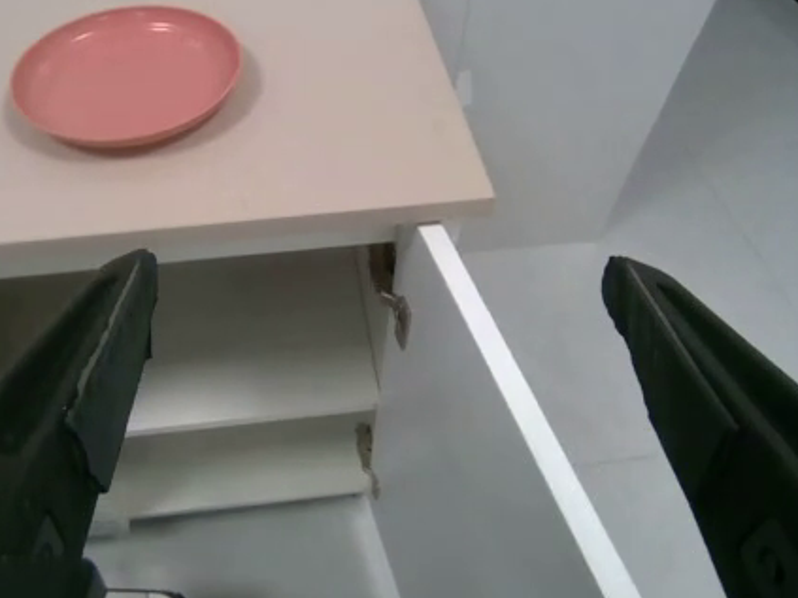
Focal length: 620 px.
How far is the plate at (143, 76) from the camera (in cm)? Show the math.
Physical size ≈ 16.2 cm
Edge pixels: (14, 76), (238, 76)
Size in the image = 238 - 14 = 224 px
Depth = focal length × physical size / size in the image = 620 × 16.2 / 224 = 44.8 cm
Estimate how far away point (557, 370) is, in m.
1.212
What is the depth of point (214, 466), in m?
0.944
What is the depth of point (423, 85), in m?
0.489
